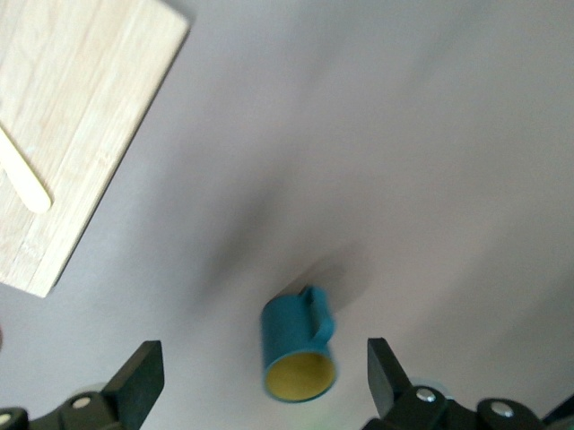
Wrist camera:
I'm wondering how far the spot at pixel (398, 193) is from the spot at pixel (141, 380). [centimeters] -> About 33.7 cm
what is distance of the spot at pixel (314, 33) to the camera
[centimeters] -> About 31.5 cm
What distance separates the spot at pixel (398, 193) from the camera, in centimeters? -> About 39.8 cm
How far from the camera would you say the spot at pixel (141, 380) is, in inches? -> About 5.0 in
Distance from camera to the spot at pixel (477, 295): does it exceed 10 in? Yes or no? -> Yes
